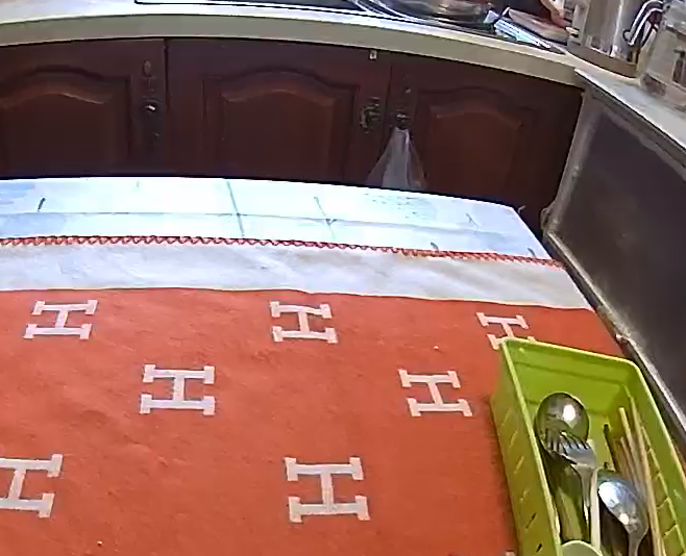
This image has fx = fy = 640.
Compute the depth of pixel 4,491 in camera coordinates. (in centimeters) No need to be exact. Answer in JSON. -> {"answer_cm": 30}
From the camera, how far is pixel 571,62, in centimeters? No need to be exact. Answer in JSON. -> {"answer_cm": 118}
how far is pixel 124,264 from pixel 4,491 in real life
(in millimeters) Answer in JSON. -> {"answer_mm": 236}
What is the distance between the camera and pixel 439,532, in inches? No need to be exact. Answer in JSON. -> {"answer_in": 13}
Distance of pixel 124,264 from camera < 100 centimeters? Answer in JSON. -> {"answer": true}
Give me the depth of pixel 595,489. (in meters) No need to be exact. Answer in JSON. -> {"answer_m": 0.37}
